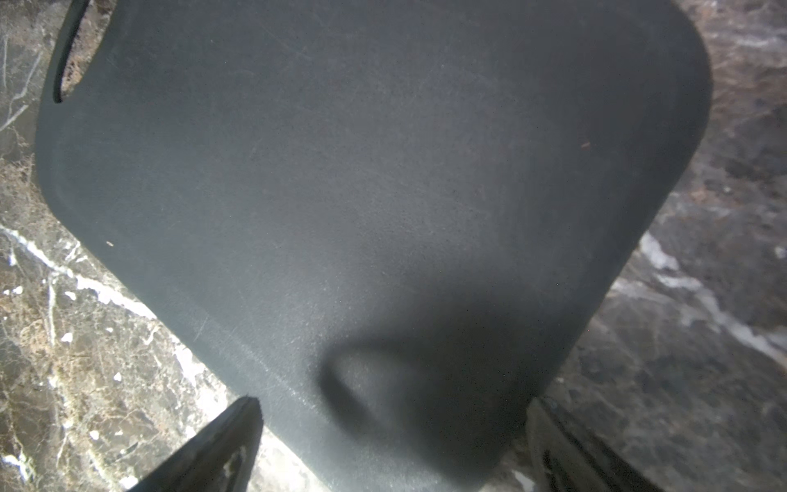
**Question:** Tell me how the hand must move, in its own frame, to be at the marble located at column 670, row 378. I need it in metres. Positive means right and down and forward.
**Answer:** 0.09, -0.01, 0.00

